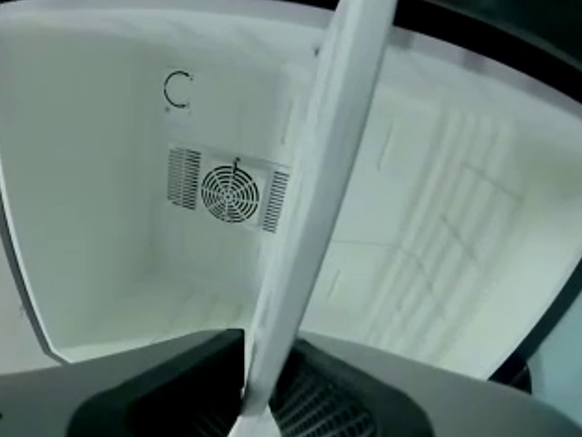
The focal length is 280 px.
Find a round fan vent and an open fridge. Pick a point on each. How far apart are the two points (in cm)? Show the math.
Round fan vent: pixel (232, 193), depth ≈ 36.6 cm
Open fridge: pixel (83, 215), depth ≈ 28.5 cm
Gap across the image ≈ 16.3 cm
Depth gap = 36.6 - 28.5 = 8.1 cm
Total distance = sqrt(gap across the image^2 + depth gap^2) = sqrt(16.3^2 + 8.1^2) = 18.2 cm
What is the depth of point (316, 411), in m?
0.07
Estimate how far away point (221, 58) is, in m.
0.31
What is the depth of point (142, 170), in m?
0.37
